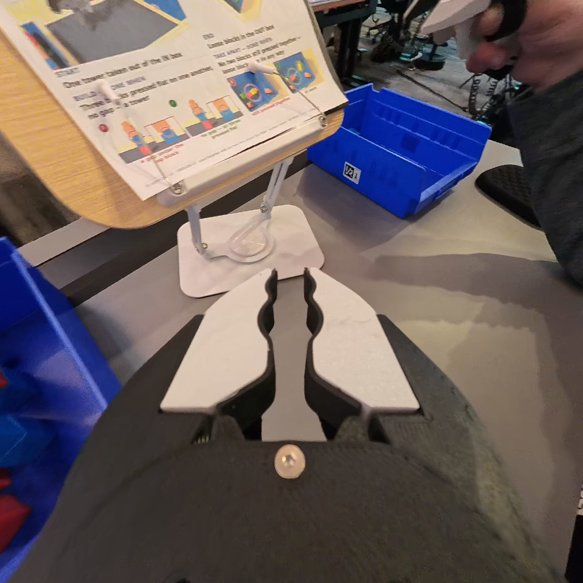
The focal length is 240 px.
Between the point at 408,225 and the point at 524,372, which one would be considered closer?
the point at 524,372

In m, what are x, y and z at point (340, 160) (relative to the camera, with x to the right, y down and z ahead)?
(0.098, -0.260, 0.485)

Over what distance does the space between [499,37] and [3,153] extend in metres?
3.024

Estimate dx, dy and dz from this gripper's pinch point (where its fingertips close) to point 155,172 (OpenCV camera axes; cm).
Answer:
(-11.4, -9.0, 6.3)

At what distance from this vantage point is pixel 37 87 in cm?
17.7

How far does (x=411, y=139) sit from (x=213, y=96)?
0.480m

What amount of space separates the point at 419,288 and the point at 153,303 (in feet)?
1.292

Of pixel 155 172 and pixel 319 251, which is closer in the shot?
pixel 155 172

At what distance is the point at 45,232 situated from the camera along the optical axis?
1422mm

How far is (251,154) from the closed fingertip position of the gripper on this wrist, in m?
0.163

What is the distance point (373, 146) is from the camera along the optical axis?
16.08 inches

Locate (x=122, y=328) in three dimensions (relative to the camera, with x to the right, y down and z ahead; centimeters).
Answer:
(-22.7, 4.9, 33.0)

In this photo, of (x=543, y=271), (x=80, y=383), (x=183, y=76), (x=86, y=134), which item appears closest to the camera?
(x=86, y=134)

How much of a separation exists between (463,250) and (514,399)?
0.779 feet

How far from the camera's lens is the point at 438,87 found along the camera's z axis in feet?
9.096

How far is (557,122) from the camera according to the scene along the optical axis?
0.289 m

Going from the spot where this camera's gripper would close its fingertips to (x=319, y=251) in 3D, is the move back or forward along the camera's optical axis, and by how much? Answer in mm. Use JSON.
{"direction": "forward", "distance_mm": 264}

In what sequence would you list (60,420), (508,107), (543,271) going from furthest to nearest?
1. (543,271)
2. (508,107)
3. (60,420)

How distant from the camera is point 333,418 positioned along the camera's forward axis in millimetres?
71

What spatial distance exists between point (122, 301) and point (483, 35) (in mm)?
531

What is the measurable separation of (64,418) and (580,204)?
662 mm

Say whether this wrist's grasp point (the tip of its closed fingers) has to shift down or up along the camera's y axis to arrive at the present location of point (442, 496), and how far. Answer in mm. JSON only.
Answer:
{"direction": "down", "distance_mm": 48}

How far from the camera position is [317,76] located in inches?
11.66

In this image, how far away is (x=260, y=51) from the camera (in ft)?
0.855

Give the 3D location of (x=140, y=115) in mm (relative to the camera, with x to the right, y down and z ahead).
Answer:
(-129, -150, 209)

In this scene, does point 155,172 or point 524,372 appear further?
point 524,372

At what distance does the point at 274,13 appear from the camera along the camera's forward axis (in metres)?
0.264
